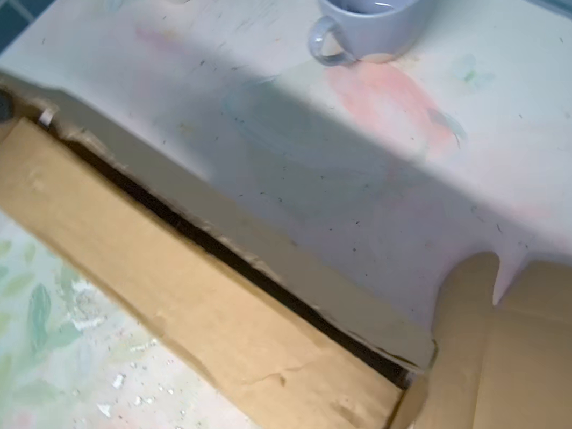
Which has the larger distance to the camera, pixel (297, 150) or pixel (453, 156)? Pixel (297, 150)
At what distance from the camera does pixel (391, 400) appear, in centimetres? 13.9 cm
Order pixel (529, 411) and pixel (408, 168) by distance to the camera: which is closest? Pixel (529, 411)
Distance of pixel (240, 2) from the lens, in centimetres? 51.4 cm
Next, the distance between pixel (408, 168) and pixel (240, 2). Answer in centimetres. 30.7 cm
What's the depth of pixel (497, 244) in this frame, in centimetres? 30.6 cm
